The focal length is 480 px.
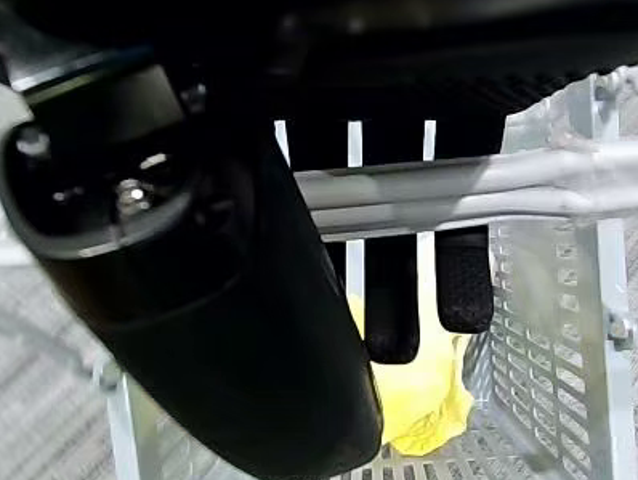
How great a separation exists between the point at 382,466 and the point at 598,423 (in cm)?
16.1

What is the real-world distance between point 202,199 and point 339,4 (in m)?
0.025

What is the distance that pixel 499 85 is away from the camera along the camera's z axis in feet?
0.200

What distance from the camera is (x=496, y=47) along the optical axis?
52 mm

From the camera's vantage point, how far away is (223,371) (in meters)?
0.068

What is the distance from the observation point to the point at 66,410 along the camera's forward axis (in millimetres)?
619

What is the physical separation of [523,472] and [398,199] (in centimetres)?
29.4

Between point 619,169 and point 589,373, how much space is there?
0.626 ft

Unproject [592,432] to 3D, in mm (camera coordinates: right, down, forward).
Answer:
(154, 108, 255)

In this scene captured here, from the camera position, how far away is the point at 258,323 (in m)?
0.065

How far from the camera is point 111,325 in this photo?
0.196ft

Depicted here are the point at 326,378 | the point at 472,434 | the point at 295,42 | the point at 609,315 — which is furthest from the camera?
the point at 472,434

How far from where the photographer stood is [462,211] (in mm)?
103

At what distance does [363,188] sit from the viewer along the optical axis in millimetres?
103

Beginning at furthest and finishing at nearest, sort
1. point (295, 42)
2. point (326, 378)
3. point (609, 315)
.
point (609, 315), point (326, 378), point (295, 42)

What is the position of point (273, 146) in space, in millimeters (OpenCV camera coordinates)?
(-6, -12, 63)

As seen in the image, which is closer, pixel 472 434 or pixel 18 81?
pixel 18 81

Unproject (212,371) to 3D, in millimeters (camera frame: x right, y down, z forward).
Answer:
(-15, 18, 67)

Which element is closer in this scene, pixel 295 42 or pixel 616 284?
pixel 295 42

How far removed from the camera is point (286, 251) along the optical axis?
0.210 feet

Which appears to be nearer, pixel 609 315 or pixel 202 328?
pixel 202 328

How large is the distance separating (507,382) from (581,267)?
15.1cm
